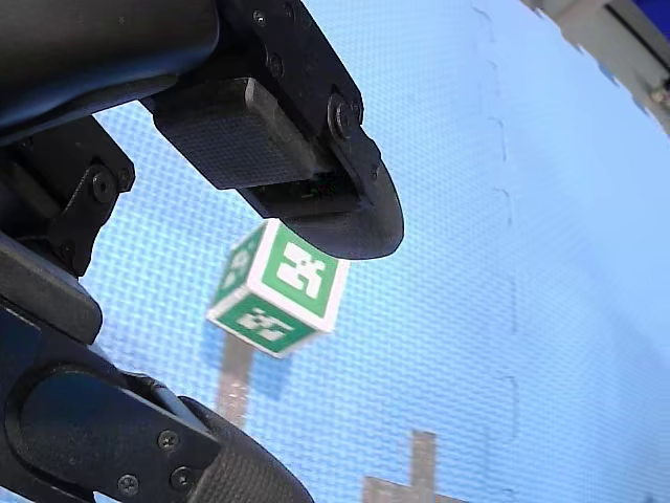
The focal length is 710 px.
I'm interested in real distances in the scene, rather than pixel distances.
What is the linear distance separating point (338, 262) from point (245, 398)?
5.8 centimetres

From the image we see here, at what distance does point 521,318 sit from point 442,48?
0.18 meters

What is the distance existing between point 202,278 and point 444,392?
0.12 meters

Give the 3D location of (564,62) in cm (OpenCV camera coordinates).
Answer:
(22.6, -18.6, 52.6)

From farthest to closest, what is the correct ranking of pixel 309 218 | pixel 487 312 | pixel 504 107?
1. pixel 504 107
2. pixel 487 312
3. pixel 309 218

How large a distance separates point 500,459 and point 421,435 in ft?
0.17

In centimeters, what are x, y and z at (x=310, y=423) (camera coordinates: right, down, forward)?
(0.6, 5.1, 26.0)

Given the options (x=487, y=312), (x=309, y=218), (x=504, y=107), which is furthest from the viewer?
(x=504, y=107)

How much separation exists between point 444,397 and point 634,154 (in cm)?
36.6

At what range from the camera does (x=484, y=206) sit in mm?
372

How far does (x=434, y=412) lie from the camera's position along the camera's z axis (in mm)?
295

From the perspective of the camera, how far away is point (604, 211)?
0.46m

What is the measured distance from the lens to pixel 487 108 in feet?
1.37

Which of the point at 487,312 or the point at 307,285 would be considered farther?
the point at 487,312

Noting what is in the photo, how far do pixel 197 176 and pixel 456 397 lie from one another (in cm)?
14.7

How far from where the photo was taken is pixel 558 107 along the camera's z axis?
0.48m

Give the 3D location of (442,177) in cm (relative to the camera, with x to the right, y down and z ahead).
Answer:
(7.7, -5.6, 36.2)

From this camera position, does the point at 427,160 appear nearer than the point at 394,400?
No

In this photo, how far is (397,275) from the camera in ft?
1.03

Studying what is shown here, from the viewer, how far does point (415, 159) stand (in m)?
0.35

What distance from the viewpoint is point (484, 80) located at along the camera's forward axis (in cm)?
43.0

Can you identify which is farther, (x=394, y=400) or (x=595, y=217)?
(x=595, y=217)

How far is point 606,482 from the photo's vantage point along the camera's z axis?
0.35m
